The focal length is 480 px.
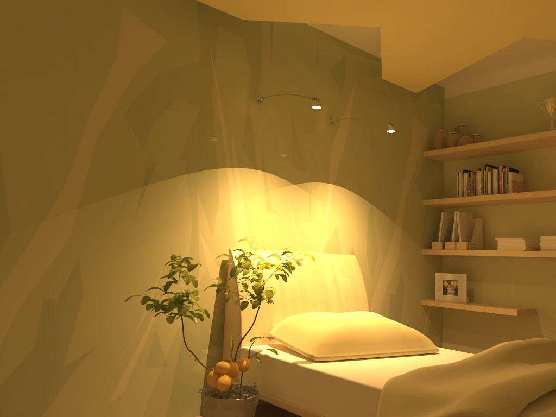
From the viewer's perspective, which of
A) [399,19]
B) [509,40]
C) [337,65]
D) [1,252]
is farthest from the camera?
[337,65]

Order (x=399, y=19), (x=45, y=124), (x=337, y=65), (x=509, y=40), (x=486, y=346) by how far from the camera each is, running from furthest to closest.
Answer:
(x=486, y=346) > (x=337, y=65) > (x=509, y=40) > (x=399, y=19) > (x=45, y=124)

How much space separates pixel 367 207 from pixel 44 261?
217 centimetres

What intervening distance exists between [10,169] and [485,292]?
3332 mm

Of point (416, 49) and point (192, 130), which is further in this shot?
point (416, 49)

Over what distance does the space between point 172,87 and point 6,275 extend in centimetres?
121

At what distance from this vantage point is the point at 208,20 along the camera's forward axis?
8.89ft

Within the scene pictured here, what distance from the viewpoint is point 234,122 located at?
9.13ft

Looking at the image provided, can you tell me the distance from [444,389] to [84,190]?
1.73m

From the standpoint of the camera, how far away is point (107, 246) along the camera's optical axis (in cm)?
228

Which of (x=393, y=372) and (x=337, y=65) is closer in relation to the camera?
(x=393, y=372)

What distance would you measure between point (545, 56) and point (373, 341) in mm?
2569

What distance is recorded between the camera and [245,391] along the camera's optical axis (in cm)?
221

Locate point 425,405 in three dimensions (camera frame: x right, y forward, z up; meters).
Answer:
(0.48, 1.57, -0.64)

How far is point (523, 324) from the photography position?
3502 mm

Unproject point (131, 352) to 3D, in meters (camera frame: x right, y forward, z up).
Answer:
(-0.71, 2.33, -0.70)

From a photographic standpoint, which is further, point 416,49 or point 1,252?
point 416,49

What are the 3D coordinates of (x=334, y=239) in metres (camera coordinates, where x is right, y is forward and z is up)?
(0.38, 3.25, -0.21)

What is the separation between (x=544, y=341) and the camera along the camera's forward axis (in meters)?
2.29

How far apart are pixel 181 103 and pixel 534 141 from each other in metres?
2.42

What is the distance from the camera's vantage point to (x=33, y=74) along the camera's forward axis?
2.12 m

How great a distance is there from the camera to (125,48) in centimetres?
239

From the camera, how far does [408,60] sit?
311 centimetres
